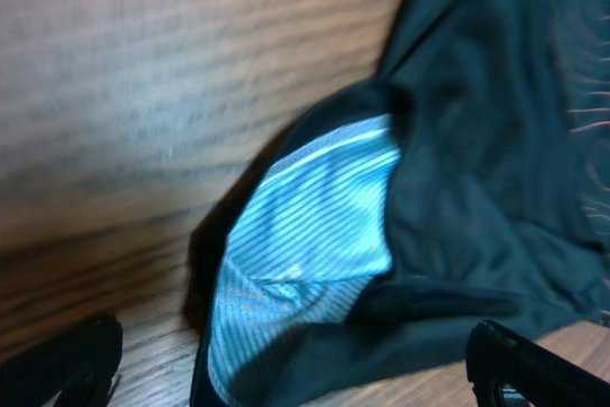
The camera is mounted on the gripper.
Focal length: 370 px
Measured against the claw, the dark garment @ column 520, row 208 lies right.
